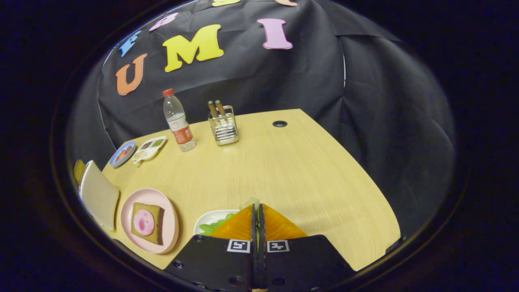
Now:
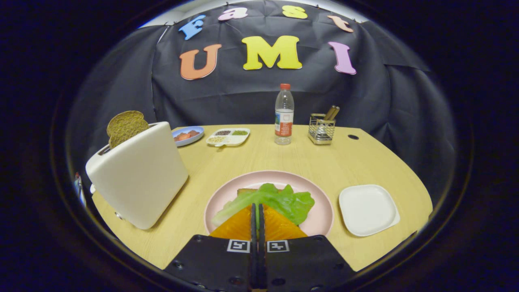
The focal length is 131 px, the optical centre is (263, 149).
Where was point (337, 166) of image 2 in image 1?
[223, 177]
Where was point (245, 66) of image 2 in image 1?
[166, 69]
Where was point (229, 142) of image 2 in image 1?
[146, 156]
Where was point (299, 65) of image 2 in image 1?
[220, 53]
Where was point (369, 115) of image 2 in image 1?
[316, 91]
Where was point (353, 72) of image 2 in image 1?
[289, 46]
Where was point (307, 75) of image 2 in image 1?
[229, 60]
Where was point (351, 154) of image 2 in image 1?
[258, 155]
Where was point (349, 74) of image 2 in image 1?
[283, 49]
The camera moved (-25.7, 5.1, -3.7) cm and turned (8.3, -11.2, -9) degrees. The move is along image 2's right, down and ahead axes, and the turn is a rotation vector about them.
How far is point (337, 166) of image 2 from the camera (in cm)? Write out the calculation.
In image 1: (223, 177)
Lens distortion: too large to triangulate
Depth ≈ 32.3 cm
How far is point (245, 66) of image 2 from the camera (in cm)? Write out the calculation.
In image 1: (166, 69)
Lens distortion: too large to triangulate
Depth ≈ 63.2 cm
